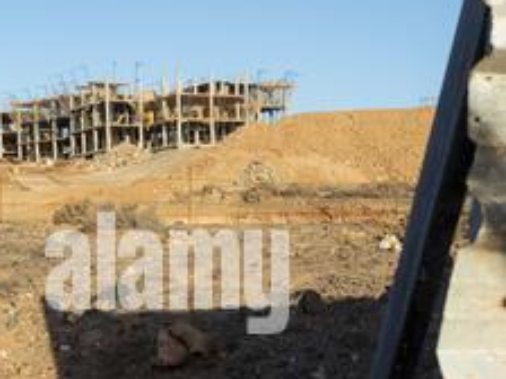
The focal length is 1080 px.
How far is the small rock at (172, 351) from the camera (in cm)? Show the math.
Opposite edges: (171, 329), (171, 369)
True size ≈ 22.7 cm
Apparent size = 369 - 329 = 40 px
Depth = focal length × true size / apparent size = 1080 × 22.7 / 40 = 612.9 cm
